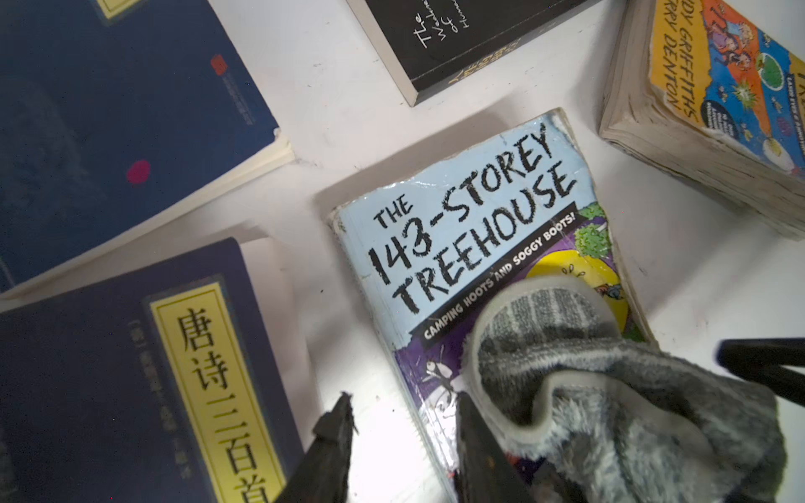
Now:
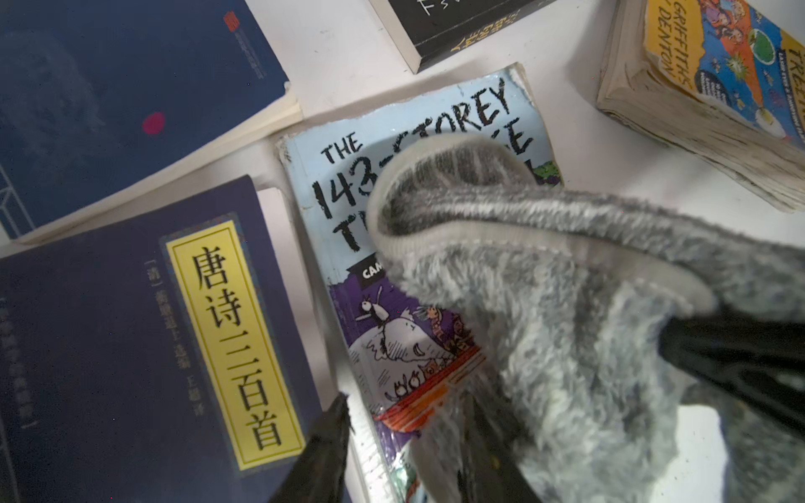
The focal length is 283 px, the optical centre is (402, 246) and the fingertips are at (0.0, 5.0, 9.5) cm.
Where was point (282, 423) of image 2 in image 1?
[271, 487]
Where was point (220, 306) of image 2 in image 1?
[207, 369]
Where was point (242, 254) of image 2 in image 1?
[228, 317]
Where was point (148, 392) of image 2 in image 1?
[132, 455]
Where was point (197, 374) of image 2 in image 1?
[183, 436]
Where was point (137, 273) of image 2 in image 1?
[120, 335]
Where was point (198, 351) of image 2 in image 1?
[185, 414]
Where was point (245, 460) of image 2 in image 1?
out of view
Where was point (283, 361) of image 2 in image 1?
[271, 425]
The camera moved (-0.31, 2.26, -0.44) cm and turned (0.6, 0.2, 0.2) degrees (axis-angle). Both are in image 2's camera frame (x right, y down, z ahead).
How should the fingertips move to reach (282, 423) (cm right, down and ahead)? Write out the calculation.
Same point in image 1: (271, 487)
Lens distortion: small
Without the rotation = (271, 487) rotated by (-0.6, -0.2, -0.2) degrees = (269, 493)
Parallax in y = 493 - 423 = 70 px
Pixels from centre = 493 - 246 = 247 px
Depth = (focal length * move down - pixels from centre * move ahead) / parallax = (283 * 2.26 - 247 * (-0.44)) / 70 = (639.58 - (-108.68)) / 70 = 748.26 / 70 = 10.7 cm
Right of the camera ≈ -4.5 cm
Down from the camera ≈ 6.3 cm
Offset = (right, down, depth) - fingertips = (-4.5, 6.3, 10.7) - (0.0, 5.0, 9.5) = (-4.5, 1.3, 1.2) cm
Between the fingers? maybe
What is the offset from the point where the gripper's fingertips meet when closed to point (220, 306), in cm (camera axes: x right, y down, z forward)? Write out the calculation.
Same point in image 1: (207, 369)
Lens distortion: small
Without the rotation = (207, 369) rotated by (-0.6, -0.2, -0.2) degrees = (205, 374)
Parallax in y = 374 - 306 = 68 px
Pixels from centre = 374 - 246 = 128 px
Depth = (focal length * move down - pixels from centre * move ahead) / parallax = (283 * 2.26 - 128 * (-0.44)) / 68 = (639.58 - (-56.32)) / 68 = 695.9 / 68 = 10.2 cm
Right of the camera ≈ -6.6 cm
Down from the camera ≈ 2.0 cm
Offset = (right, down, depth) - fingertips = (-6.6, 2.0, 10.2) - (0.0, 5.0, 9.5) = (-6.6, -3.0, 0.7) cm
Between the fingers? no
